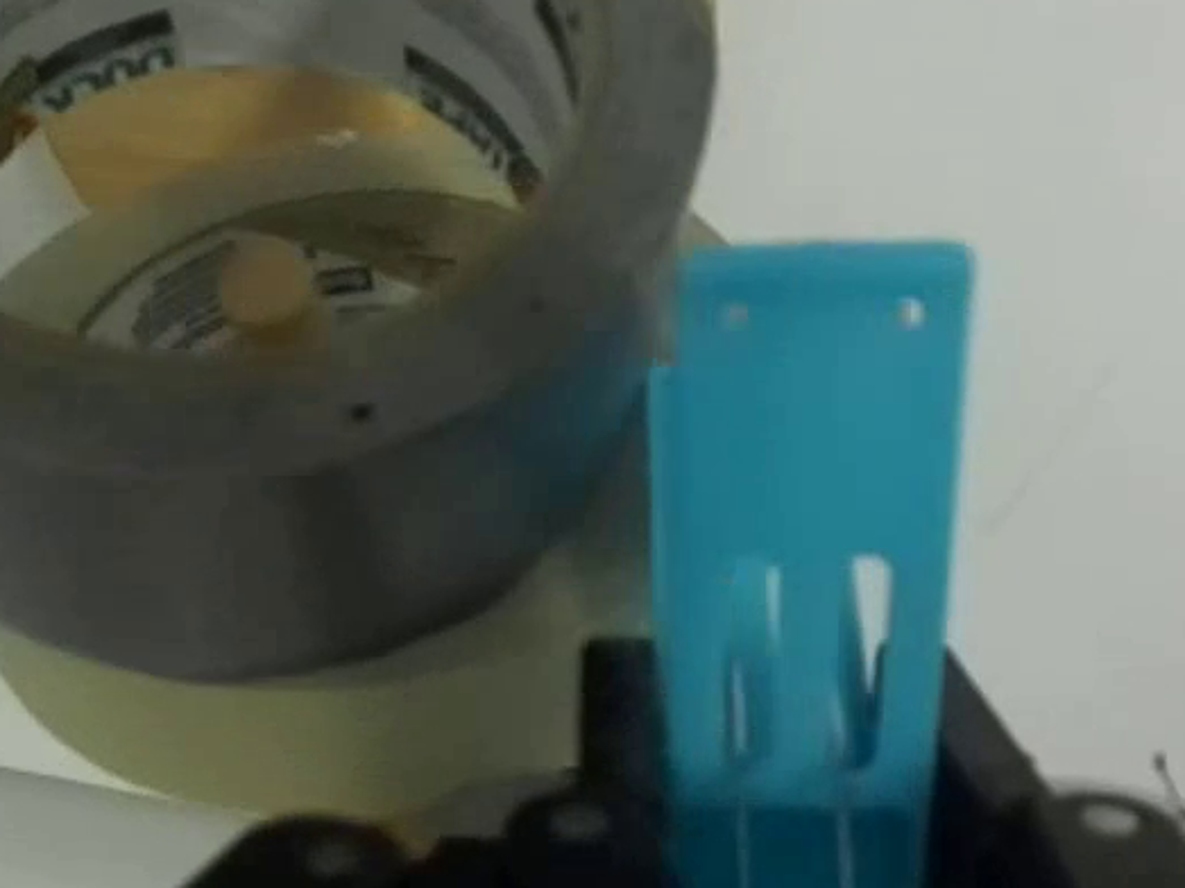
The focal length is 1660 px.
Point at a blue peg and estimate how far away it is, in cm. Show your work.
Location: (814, 483)
Endpoints: (660, 667), (941, 682)
Size in the image = √((941 − 660)² + (682 − 667)²) = 281 px
True size ≈ 2.4 cm
Distance = focal length × true size / size in the image = 1660 × 2.4 / 281 = 14.2 cm
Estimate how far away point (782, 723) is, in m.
0.144
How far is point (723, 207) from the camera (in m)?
0.437
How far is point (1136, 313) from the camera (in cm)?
46.7
